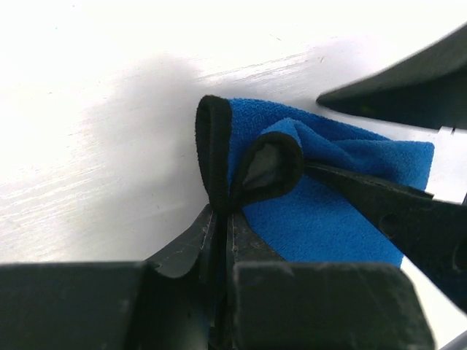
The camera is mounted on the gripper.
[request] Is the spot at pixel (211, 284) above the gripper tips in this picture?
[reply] nope
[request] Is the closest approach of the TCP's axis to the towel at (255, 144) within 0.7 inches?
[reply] nope
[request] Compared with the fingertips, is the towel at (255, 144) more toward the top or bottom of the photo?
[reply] top
